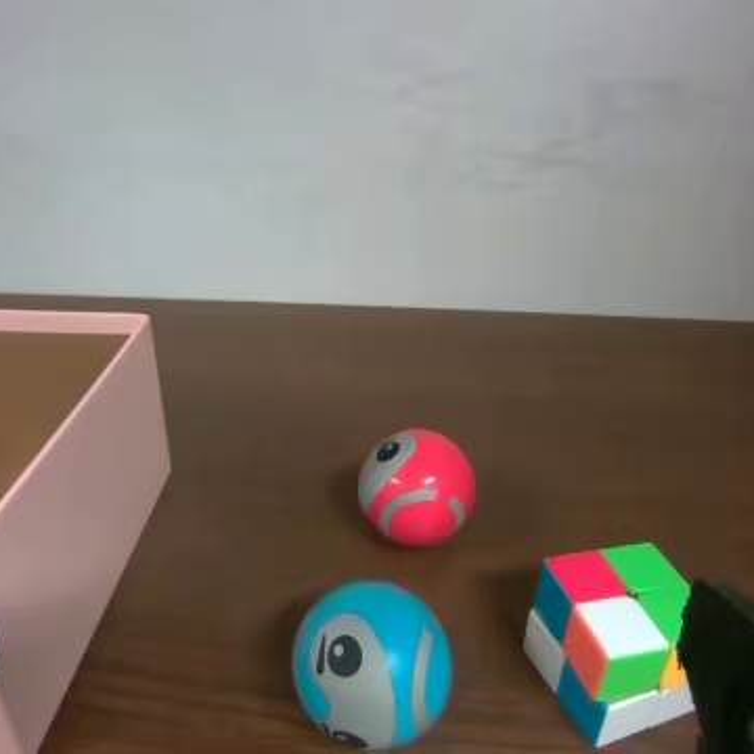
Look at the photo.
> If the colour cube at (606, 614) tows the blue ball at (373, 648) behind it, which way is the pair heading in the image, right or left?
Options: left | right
right
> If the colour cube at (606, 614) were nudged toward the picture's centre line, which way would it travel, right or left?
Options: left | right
left
